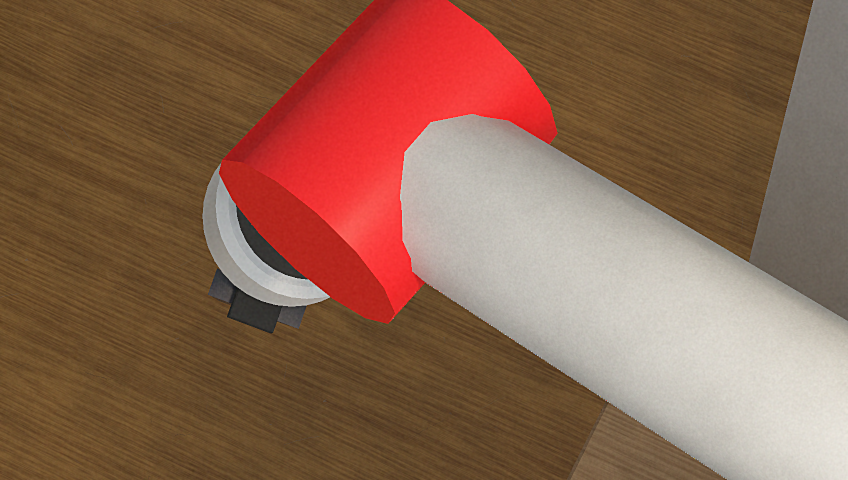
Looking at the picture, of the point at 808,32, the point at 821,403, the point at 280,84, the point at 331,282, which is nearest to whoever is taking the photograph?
the point at 821,403

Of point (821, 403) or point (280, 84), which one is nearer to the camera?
point (821, 403)

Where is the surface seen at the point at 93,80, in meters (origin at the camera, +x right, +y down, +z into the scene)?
(-0.311, -0.150, 2.284)

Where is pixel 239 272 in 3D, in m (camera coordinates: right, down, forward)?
(-0.076, 0.013, 1.000)

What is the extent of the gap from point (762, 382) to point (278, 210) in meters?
0.19

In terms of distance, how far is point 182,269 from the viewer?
7.244 feet

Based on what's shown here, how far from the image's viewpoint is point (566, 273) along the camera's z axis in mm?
792

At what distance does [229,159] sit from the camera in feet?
2.79

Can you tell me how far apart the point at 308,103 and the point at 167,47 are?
4.826ft

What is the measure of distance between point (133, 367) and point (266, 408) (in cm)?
12.7

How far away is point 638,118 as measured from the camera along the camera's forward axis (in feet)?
7.38

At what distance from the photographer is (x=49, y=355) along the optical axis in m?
2.18

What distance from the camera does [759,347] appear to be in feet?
2.48

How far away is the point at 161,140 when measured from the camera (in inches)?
88.88

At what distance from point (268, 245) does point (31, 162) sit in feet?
4.36

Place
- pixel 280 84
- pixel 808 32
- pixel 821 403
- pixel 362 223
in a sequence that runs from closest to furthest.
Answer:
pixel 821 403
pixel 362 223
pixel 808 32
pixel 280 84

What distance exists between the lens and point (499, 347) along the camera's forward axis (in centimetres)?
217.0

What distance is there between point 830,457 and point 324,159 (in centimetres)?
20.5

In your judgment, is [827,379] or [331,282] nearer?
[827,379]

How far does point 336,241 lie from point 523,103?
3.28 inches

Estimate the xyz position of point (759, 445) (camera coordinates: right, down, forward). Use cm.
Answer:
(10.4, 6.4, 75.1)

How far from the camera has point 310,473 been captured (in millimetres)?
2131
